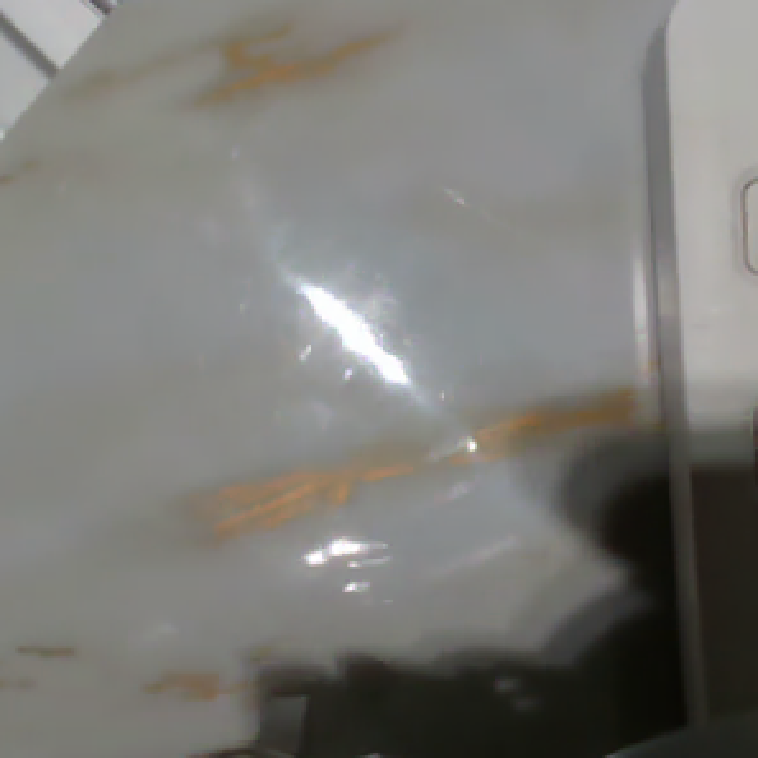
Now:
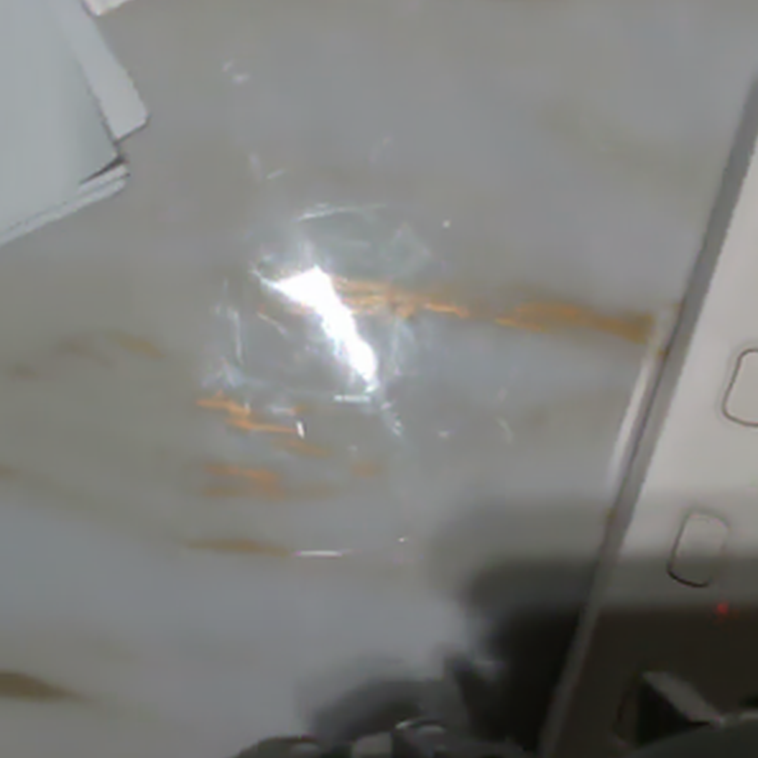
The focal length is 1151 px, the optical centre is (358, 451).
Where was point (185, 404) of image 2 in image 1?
[133, 698]
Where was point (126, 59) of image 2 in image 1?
out of view
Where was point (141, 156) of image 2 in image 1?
out of view
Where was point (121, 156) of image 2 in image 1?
out of view
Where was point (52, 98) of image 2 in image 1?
out of view
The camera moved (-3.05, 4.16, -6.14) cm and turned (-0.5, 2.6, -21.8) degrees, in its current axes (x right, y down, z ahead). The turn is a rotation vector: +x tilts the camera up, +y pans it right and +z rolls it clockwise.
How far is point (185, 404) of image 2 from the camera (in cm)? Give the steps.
In image 1: (133, 698)
Lens distortion: small
Without the rotation = (133, 698) rotated by (0.5, -2.6, 21.8) degrees = (5, 579)
Parallax in x = 5 − 185 = -180 px
Pixels from centre = 5 − 358 = -353 px
Depth = (focal length × move right − pixels from centre × move ahead) ÷ parallax = (1151 × (-3.05) − (-353) × (-6.14)) ÷ (-180) = (-3510.55 − 2167.42) ÷ (-180) = -5677.97 ÷ (-180) = 31.5 cm
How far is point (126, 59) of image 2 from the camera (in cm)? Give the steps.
In image 1: out of view, so can't triangulate
Estimated depth ≈ 31.8 cm
